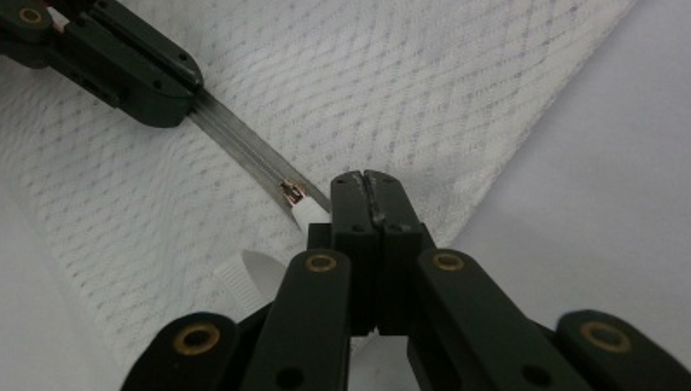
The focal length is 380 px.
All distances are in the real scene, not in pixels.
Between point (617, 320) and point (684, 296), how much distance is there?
0.053 metres

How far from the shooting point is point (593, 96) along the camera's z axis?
4.37 inches

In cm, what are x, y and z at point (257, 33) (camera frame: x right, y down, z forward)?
(-3.5, -6.5, 15.0)

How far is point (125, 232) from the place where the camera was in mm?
137

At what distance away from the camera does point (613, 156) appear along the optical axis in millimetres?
104

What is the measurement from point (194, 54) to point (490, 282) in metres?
0.149

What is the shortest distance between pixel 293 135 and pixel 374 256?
0.069 m

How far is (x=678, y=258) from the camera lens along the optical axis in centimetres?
9.4

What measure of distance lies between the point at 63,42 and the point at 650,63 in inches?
7.24

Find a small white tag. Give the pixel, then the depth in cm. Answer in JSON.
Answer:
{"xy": [246, 274], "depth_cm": 9.8}

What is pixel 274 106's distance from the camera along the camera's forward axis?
5.40 inches

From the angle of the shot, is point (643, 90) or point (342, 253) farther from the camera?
point (643, 90)

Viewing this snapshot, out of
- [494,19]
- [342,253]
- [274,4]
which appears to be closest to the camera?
[342,253]

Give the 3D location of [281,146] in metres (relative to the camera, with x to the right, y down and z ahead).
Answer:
(-0.022, -0.017, 0.131)

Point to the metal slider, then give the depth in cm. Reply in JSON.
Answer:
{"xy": [293, 192], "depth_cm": 12.2}

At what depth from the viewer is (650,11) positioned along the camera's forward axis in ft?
0.375

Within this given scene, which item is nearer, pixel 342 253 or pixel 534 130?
pixel 342 253

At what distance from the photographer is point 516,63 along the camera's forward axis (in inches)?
4.67

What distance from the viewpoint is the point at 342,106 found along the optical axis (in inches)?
5.08
